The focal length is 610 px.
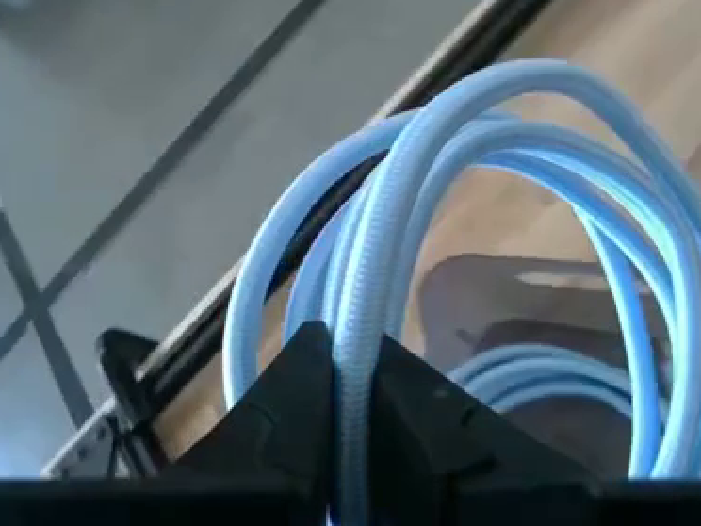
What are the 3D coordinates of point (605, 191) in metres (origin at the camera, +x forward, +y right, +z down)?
(0.155, 0.062, -0.018)

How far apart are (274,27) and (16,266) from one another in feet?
3.69

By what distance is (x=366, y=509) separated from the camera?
0.298ft

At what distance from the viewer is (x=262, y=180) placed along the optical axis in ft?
5.23

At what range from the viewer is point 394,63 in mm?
1544

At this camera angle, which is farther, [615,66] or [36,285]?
[36,285]

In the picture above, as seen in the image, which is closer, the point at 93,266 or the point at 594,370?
the point at 594,370

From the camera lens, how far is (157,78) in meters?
1.88

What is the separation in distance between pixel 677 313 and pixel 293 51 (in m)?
1.67

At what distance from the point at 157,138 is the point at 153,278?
1.465 feet

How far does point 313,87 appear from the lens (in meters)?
1.62

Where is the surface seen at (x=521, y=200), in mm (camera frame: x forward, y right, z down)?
(370, 99, -37)

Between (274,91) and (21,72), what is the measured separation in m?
1.23

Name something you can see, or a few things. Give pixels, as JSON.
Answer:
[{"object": "clear bin", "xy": [507, 308]}, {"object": "coiled light-blue cable", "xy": [534, 223]}]

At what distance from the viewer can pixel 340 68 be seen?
5.274 feet

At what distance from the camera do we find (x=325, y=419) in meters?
0.07

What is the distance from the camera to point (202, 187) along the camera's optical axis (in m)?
1.68

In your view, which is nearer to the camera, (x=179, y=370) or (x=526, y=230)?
(x=526, y=230)
